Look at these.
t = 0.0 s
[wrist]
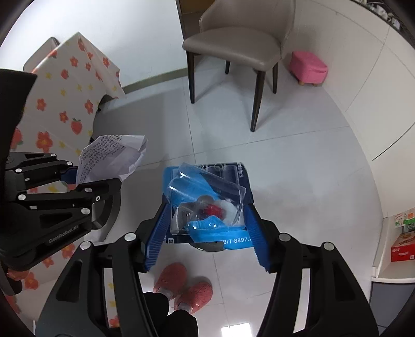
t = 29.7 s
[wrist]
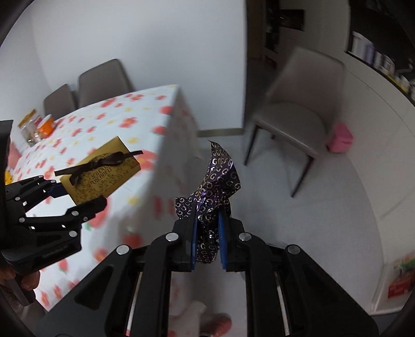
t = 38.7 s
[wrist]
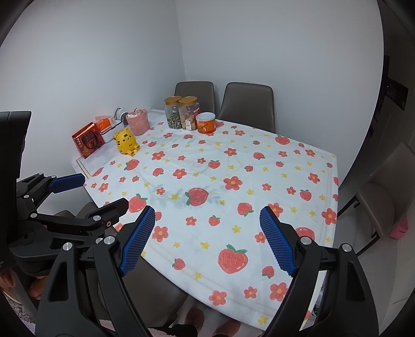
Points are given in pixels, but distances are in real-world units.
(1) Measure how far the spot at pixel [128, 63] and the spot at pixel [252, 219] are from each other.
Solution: 1.27 m
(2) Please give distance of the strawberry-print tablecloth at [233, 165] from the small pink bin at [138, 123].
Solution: 0.62 m
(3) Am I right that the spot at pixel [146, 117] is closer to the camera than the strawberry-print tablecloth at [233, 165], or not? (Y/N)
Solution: N
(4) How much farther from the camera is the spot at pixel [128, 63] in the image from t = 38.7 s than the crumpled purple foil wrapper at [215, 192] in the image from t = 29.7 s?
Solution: 0.80 m
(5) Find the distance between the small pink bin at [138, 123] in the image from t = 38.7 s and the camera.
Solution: 0.86 m
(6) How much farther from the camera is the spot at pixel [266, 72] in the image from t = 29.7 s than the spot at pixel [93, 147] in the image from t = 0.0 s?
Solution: 2.41 m
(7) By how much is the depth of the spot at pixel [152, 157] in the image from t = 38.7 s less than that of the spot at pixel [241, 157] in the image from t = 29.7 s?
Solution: 0.51 m
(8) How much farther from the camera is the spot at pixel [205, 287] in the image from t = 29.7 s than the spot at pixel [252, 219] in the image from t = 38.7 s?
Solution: 0.24 m
